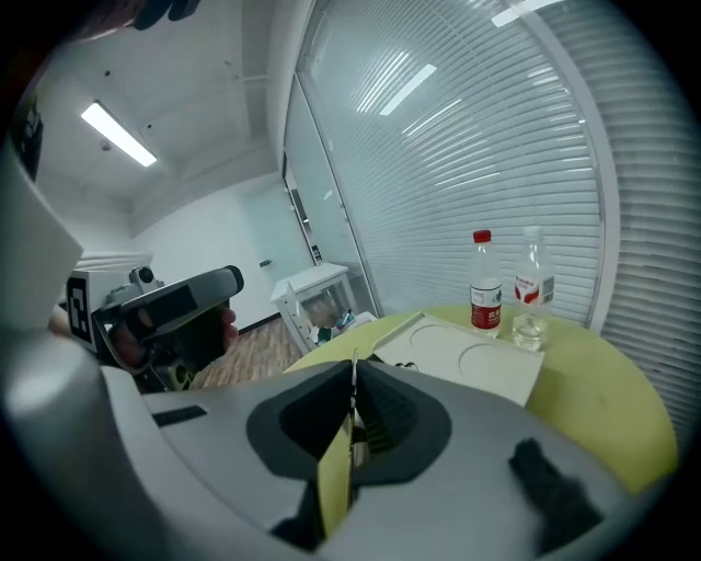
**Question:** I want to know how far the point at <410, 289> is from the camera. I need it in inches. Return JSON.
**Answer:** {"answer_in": 32.6}

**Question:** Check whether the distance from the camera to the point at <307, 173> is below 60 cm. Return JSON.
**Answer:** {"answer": false}

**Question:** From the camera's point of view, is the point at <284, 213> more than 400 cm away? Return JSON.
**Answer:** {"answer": false}

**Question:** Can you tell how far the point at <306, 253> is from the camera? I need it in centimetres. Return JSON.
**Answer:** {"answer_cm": 294.3}

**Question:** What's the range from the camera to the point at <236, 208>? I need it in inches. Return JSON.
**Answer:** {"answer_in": 95.2}

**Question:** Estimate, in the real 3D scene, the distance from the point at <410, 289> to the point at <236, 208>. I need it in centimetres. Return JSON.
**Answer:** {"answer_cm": 308.5}

